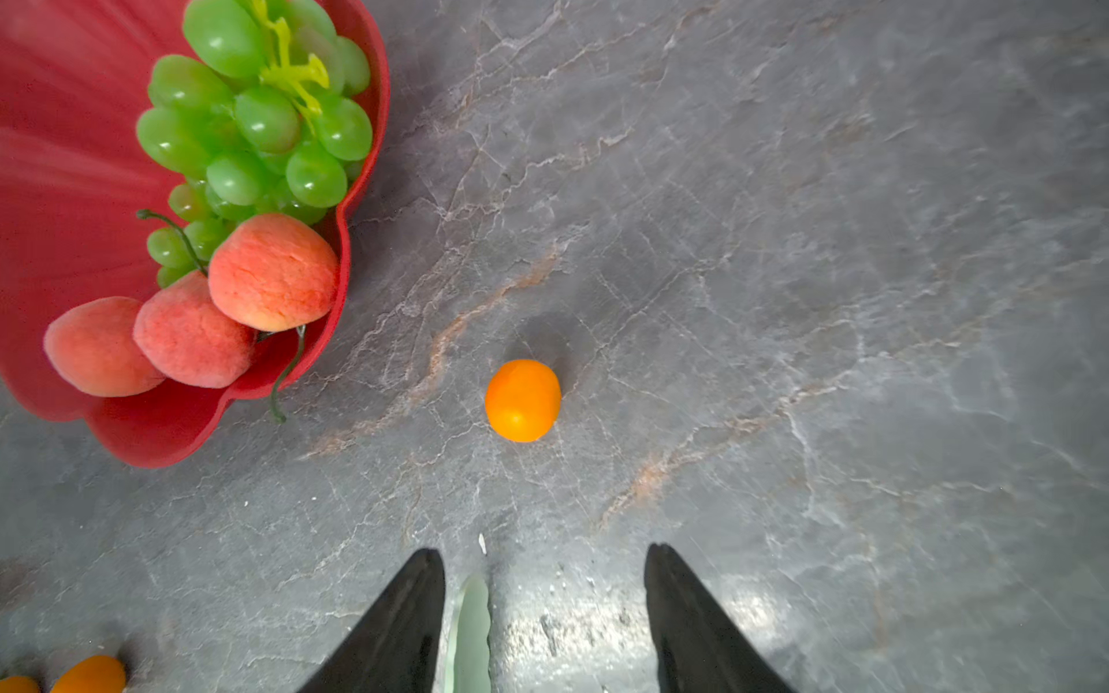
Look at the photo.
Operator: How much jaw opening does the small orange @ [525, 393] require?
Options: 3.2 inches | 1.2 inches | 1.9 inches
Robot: 1.2 inches
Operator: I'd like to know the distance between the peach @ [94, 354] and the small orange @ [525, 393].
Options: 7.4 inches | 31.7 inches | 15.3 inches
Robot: 7.4 inches
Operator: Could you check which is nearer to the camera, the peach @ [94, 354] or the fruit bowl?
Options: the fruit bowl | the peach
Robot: the peach
